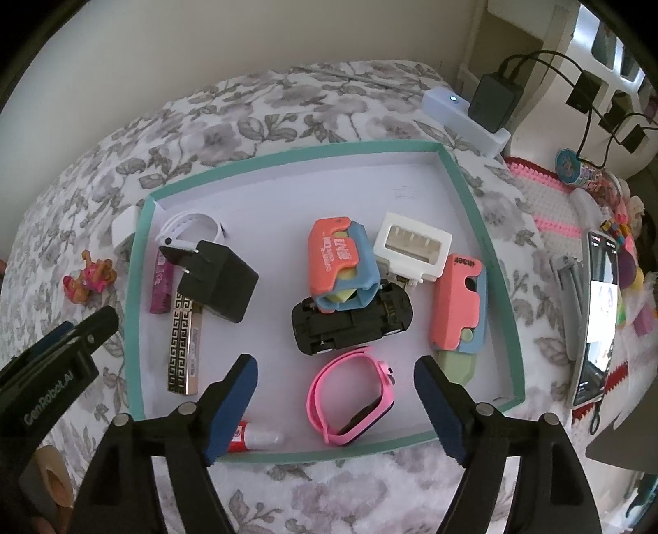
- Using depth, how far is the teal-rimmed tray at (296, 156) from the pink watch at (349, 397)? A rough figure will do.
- It comes to 8 inches.
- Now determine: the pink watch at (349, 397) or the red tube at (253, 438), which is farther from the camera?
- It would be the pink watch.
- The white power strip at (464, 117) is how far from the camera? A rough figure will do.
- Looks like 9 inches.
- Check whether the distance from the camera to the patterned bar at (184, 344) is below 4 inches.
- No.
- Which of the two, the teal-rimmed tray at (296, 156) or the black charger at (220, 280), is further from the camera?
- The teal-rimmed tray is farther.
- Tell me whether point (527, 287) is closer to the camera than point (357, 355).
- No.
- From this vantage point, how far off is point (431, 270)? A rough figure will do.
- It's 6 inches away.
